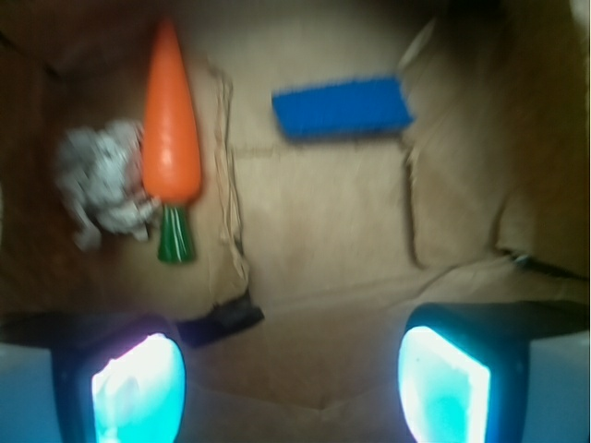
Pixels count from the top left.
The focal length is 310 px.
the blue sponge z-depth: 0.156 m.
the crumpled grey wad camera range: 0.137 m.
